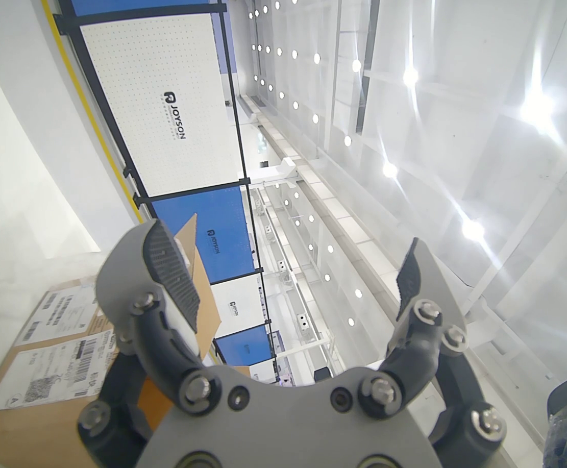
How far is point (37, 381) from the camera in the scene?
241 millimetres

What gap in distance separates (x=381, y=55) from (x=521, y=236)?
460.7 cm

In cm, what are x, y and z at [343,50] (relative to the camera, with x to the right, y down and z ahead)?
(161.3, -495.3, 626.0)

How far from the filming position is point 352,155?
7.087 meters

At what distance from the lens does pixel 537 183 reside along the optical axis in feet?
10.297

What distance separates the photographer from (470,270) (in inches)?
177.17

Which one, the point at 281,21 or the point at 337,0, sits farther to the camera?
the point at 281,21

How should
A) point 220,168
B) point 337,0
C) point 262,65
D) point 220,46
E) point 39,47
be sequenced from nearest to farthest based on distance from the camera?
point 39,47 < point 220,46 < point 220,168 < point 337,0 < point 262,65

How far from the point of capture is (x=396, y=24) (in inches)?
179.97

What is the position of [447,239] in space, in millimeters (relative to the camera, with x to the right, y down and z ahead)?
(3323, 106, 4819)

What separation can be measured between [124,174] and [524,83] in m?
5.092

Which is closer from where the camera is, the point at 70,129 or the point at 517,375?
the point at 70,129

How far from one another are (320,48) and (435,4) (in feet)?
13.092

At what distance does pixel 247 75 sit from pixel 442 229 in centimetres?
939.3

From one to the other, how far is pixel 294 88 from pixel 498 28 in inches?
271.02

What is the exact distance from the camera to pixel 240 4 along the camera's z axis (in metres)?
8.137

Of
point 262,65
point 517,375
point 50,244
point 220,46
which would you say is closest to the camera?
point 50,244

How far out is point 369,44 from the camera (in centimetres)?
532.6

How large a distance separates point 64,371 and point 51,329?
3.29 inches

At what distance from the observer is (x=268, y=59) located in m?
9.359

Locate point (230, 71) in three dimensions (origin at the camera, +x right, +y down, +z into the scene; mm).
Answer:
(-461, -1407, 2037)

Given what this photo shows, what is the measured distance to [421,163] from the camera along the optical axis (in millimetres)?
4929

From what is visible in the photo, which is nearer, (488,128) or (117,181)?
(117,181)
